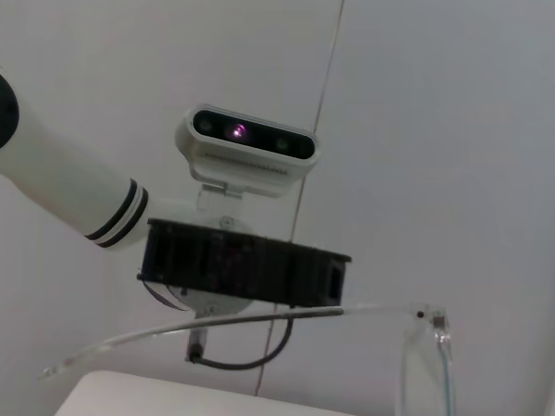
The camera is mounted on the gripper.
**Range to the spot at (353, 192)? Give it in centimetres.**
71.1

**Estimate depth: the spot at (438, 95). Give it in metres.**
0.697

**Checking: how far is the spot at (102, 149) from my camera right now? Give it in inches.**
27.4

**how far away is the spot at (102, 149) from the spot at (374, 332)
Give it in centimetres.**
41.6

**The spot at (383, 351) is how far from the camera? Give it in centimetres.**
74.2

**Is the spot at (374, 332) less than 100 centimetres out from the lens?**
Yes.

